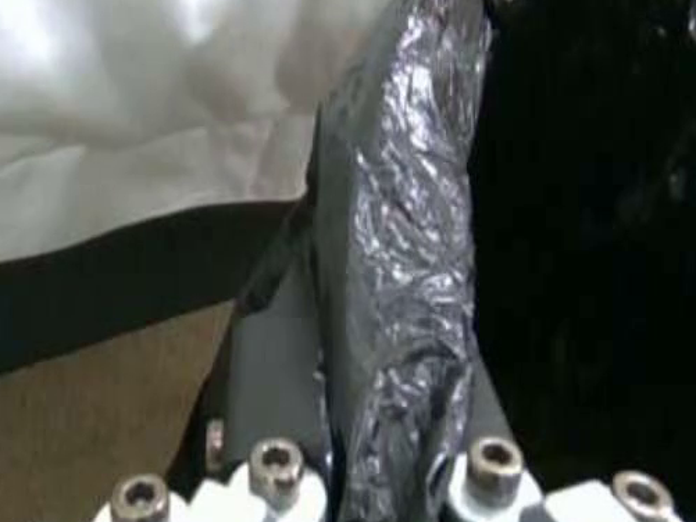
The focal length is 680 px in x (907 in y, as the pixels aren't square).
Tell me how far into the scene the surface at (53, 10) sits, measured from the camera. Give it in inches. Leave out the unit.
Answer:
5.4
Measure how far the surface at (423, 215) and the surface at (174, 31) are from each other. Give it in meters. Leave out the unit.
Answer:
0.076
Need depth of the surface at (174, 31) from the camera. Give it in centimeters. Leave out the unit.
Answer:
15.8
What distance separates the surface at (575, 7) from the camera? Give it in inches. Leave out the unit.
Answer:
6.4
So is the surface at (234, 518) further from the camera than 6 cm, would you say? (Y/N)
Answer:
Y.
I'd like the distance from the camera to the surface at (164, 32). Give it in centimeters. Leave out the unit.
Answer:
15.6
